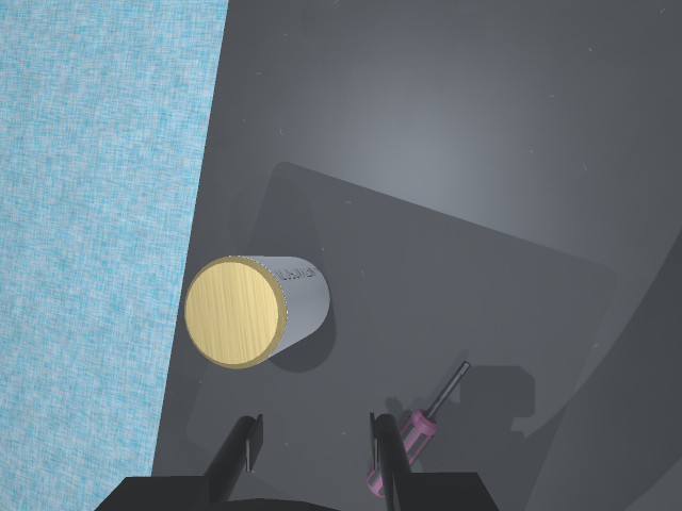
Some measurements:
<question>Give me the in-plane correction for aiming the gripper at point (423, 15). In cm, please. Format: JSON Positive means right and up.</question>
<answer>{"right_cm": 7.5, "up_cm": 25.4}</answer>
<question>Please state the horizontal and vertical adjustment that aligns the gripper's axis with the can. In cm, please. Format: JSON Count right and up as positive.</question>
<answer>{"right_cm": -4.9, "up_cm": 1.8}</answer>
<question>If I want the jaws centered on the screwdriver vertically in the wrist view, how far up or down do I go, in cm? Format: JSON Positive means up.</question>
<answer>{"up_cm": -8.8}</answer>
<question>At what distance from the camera does the screwdriver appear, in cm? Format: JSON</question>
<answer>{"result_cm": 31.9}</answer>
<question>Quick one: is the screwdriver leftward of the tool tip? Format: JSON</question>
<answer>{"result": false}</answer>
<question>Is point (664, 167) located at the right of the gripper, in this picture? Format: JSON</question>
<answer>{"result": true}</answer>
